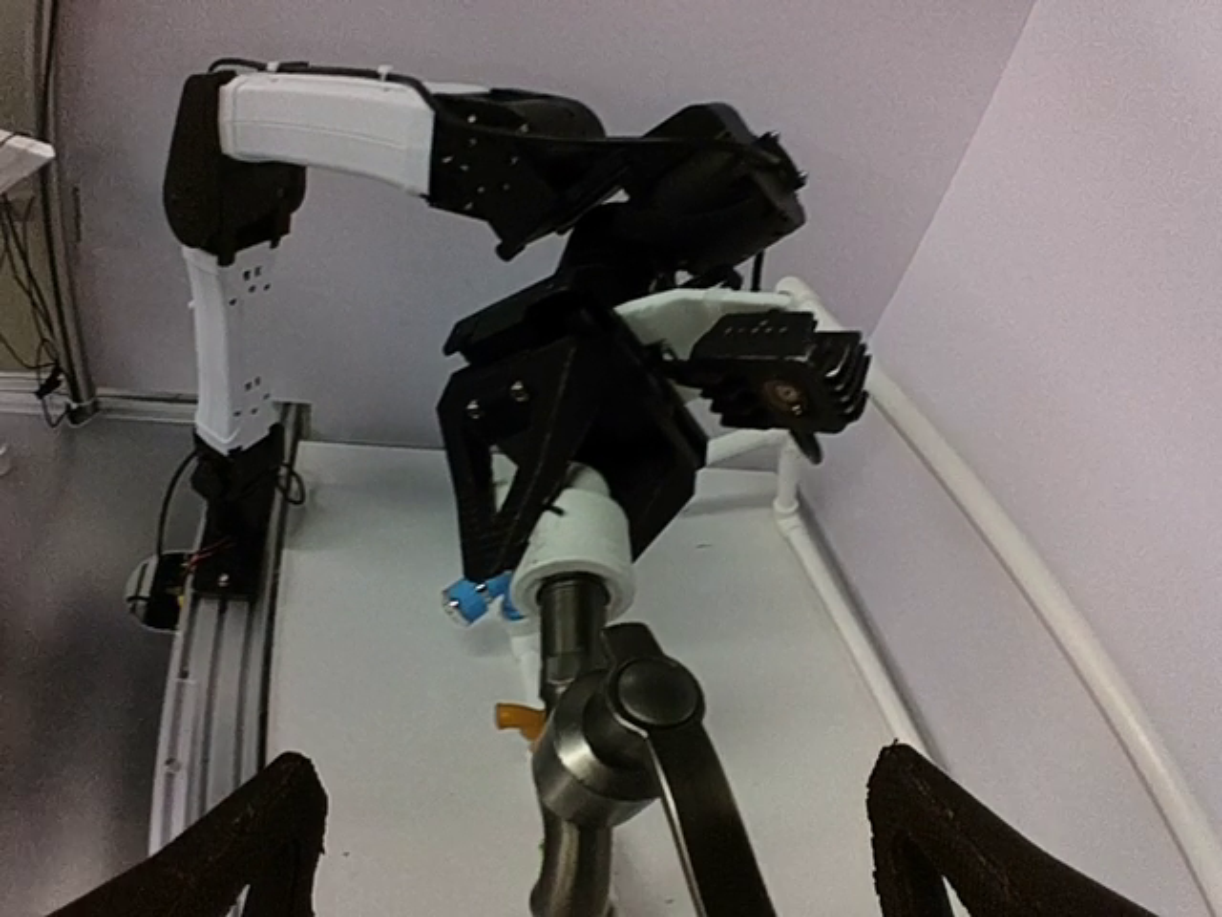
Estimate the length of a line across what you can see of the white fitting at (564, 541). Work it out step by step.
Actual span: about 3.0 cm
Edge pixels: (529, 540), (629, 545)
Apparent span = sqrt((629 - 529)^2 + (545 - 540)^2) = 100 px
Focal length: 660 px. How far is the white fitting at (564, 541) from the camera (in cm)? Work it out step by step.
Depth = focal length * actual span / apparent span = 660 * 3.0 / 100 = 19.8 cm
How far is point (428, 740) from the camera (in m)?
0.55
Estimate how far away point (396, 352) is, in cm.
75.7
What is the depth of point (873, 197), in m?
0.75
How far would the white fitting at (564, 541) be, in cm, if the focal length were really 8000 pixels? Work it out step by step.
Depth = focal length * actual span / apparent span = 8000 * 3.0 / 100 = 240.0 cm
